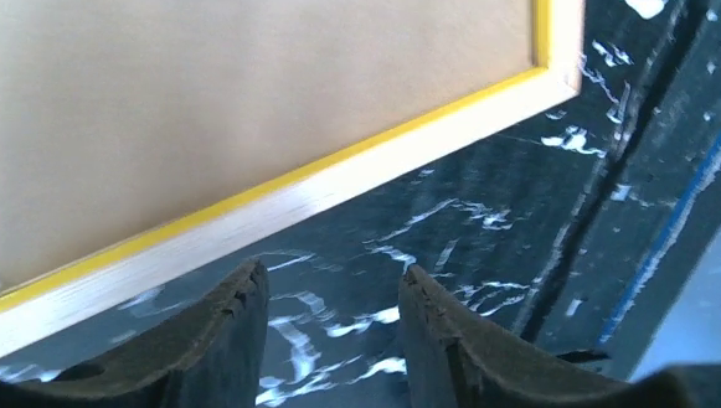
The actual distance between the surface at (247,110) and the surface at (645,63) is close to 19.1 centimeters.
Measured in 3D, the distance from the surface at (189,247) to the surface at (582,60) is 17.8 centimeters.
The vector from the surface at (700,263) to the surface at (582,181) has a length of 16.7 centimeters.
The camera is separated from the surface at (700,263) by 37.3 centimeters.
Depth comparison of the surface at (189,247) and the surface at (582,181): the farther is the surface at (582,181).
